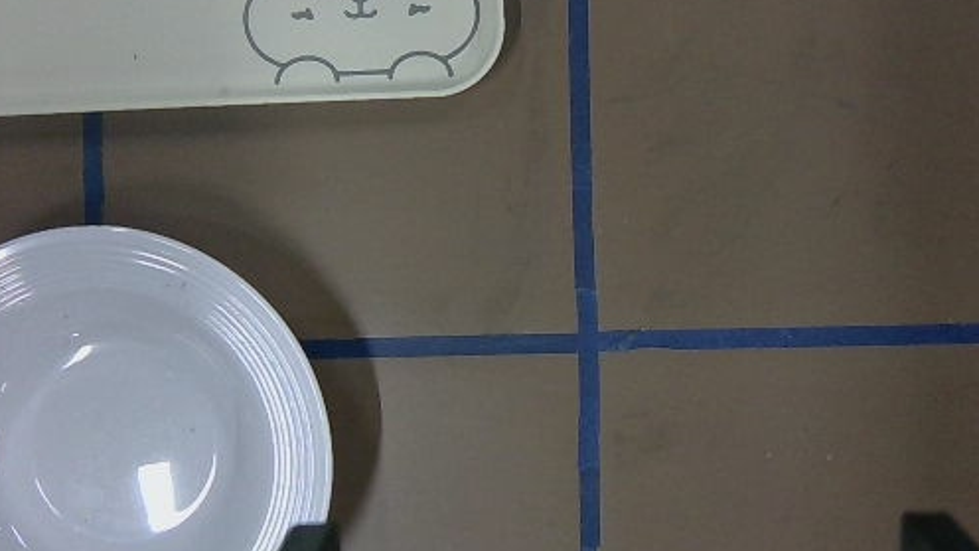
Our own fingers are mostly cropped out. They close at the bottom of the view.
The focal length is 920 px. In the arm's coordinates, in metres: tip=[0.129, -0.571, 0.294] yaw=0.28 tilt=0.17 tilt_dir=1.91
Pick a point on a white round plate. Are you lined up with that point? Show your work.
White round plate: at (123, 443)
Spot straight below the gripper: (581, 358)
Error right in the image ≈ -0.227 m
Error up in the image ≈ -0.036 m
Image right, in the arm's axes = (cos(yaw), sin(yaw)) = (cos(0.28), sin(0.28)) = (0.961, 0.276)
Image up, in the arm's axes = (-sin(yaw), cos(yaw)) = (-0.276, 0.961)
Move = error right × image right + error up × image up = -0.227 × (0.961, 0.276) + (-0.036) × (-0.276, 0.961) = (-0.208, -0.097) m
New position = tip + move = (0.129, -0.571) + (-0.208, -0.097) = (-0.079, -0.668) m
Length of the move = √((-0.208)² + (-0.097)²) = 0.230 m
Lined up (within 0.02 m)? 0.230 ≥ 0.02, so no
